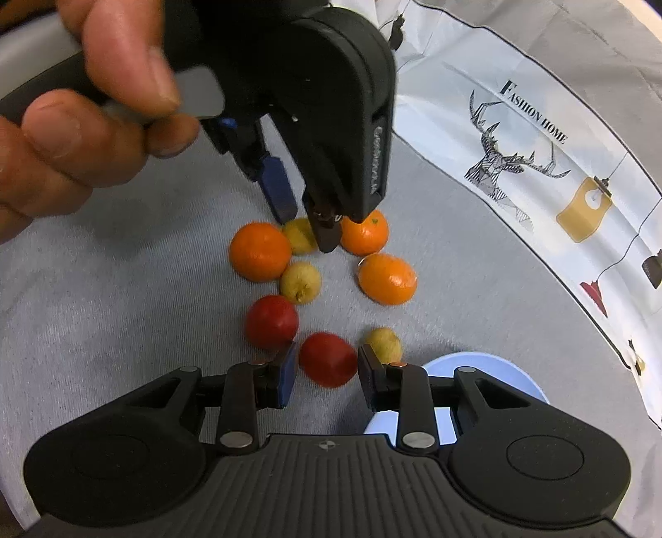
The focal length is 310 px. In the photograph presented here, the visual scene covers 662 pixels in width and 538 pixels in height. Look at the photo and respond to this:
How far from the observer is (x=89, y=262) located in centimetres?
16.8

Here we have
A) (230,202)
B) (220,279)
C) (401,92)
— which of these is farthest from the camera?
(401,92)

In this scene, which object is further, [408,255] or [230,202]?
[408,255]

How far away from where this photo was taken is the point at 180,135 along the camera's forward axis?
8.7 cm

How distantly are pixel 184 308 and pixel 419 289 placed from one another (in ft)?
0.583

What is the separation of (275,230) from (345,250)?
0.216 ft

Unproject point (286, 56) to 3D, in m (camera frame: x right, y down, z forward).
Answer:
(-0.012, -0.064, 0.072)

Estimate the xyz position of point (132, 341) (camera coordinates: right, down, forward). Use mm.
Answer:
(-117, 38, 157)

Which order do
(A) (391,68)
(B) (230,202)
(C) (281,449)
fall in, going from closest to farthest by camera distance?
1. (C) (281,449)
2. (A) (391,68)
3. (B) (230,202)

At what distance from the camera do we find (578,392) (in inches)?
9.36

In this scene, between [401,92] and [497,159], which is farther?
[401,92]

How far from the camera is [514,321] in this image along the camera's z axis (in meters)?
0.260

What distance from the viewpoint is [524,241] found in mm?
338

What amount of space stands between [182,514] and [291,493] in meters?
0.019

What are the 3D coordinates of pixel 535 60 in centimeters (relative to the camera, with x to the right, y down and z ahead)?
(31.0, -32.4, 29.4)

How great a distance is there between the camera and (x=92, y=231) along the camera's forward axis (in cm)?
17.9

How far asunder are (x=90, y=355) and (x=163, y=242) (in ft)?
0.307

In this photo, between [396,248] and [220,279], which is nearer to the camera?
[220,279]

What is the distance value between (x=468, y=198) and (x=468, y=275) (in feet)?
0.407

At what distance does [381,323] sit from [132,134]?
19.1 centimetres

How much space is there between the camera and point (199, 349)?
169mm

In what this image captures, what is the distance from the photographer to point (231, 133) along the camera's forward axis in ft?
0.495

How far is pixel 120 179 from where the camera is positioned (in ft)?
0.270
